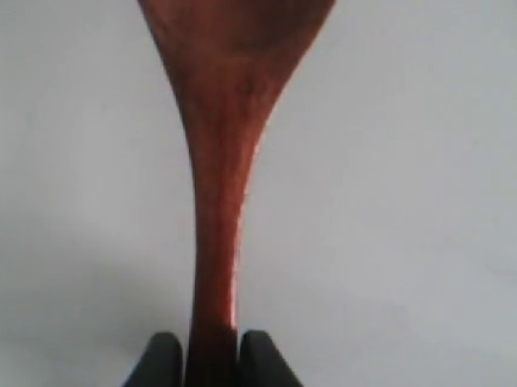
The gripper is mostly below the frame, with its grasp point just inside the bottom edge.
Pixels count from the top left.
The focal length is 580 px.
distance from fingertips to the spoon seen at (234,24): 6.8 centimetres
